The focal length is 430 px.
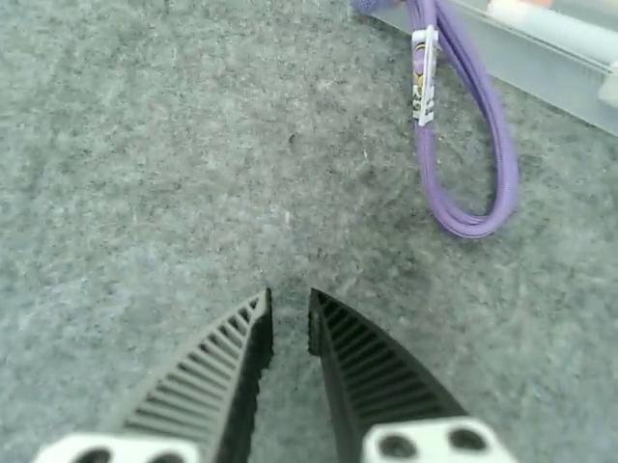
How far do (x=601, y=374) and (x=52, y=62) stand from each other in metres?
0.237

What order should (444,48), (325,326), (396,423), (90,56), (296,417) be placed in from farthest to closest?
1. (444,48)
2. (90,56)
3. (296,417)
4. (325,326)
5. (396,423)

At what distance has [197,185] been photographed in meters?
0.160

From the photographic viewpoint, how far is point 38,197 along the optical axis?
15.0 cm

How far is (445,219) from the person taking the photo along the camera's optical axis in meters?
0.171

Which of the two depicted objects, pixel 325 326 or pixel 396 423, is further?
pixel 325 326

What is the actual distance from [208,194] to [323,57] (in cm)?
7.7

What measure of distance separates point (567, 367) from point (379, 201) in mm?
93

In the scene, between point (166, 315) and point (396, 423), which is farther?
point (166, 315)

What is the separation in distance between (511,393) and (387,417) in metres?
0.098

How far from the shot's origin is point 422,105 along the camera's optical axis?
17.7 centimetres

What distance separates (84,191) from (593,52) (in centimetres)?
23.1

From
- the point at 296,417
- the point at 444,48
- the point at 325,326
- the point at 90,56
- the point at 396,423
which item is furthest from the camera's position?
the point at 444,48

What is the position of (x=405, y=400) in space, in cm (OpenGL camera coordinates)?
(1.9, -3.3, -8.6)

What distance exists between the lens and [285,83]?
17.6 centimetres

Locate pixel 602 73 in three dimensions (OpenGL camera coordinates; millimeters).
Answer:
(138, 74, -204)

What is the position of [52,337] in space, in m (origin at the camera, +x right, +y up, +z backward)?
(-0.081, -0.034, -0.140)

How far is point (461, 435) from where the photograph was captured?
7.6 centimetres

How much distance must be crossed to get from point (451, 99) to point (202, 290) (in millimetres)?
129

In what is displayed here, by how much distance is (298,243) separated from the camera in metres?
0.160

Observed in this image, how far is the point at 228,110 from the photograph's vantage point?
0.169 meters

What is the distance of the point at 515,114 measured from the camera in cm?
18.9
